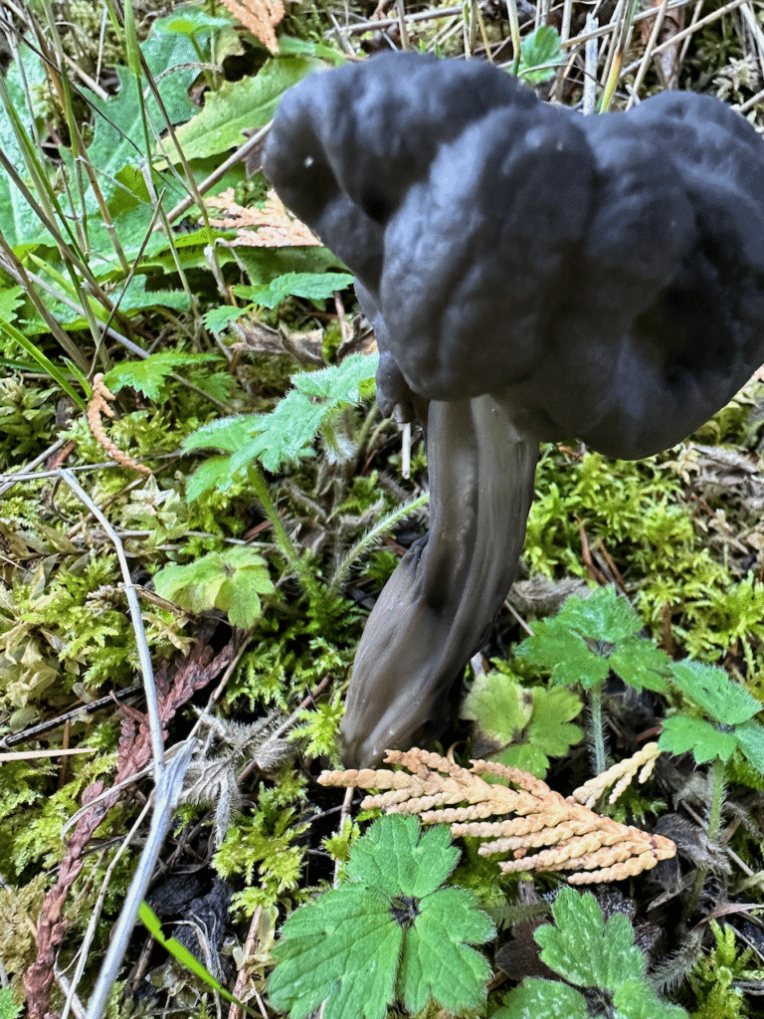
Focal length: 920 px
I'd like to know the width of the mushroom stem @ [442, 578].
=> approximately 0.7 in
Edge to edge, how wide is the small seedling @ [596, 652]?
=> approximately 0.8 in
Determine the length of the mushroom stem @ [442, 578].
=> approximately 2.2 in
